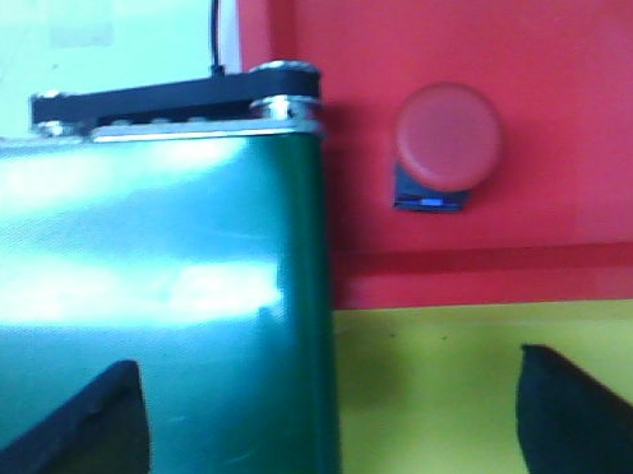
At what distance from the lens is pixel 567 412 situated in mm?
96

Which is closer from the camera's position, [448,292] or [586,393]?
[586,393]

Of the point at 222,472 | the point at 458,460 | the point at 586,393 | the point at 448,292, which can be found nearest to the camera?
the point at 586,393

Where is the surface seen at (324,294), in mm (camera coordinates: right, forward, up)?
(3, 225, -21)

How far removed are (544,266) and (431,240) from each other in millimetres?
51

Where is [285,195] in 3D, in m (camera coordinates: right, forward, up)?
(-0.011, 0.223, 0.015)

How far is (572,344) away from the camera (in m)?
0.284

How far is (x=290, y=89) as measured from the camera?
0.224 meters

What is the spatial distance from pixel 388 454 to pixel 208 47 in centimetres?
20.6

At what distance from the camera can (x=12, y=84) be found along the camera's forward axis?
0.991 feet

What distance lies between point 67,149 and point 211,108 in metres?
0.053

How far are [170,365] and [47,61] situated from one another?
0.171 meters

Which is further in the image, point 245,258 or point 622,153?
point 622,153

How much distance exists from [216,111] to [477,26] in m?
0.139

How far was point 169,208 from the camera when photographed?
0.222 metres

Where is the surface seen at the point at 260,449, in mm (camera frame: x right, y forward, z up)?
(-19, 217, -73)

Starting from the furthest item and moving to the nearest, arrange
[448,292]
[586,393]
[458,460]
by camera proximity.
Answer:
[458,460], [448,292], [586,393]

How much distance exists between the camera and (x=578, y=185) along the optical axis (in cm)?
28.8

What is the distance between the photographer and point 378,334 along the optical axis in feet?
0.943

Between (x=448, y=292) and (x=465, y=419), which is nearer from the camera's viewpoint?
(x=448, y=292)

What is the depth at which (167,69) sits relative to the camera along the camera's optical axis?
0.300 m

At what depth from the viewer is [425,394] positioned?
0.936 ft

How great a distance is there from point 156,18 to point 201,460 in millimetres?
203
